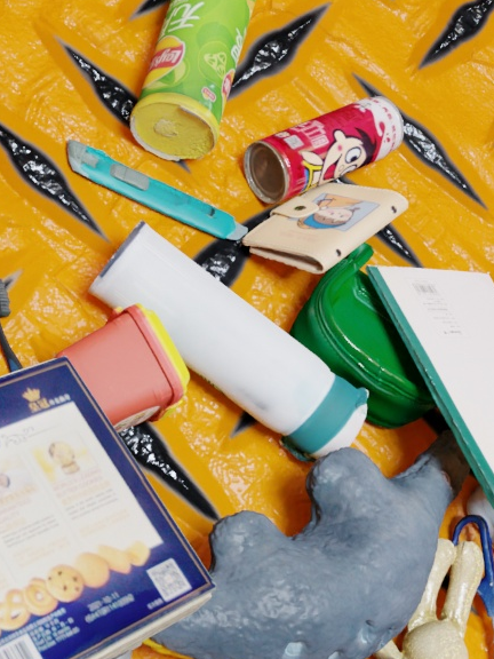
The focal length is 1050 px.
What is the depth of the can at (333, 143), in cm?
87.0
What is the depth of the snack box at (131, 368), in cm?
73.3
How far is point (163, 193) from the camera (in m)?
0.83
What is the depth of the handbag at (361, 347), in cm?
82.2
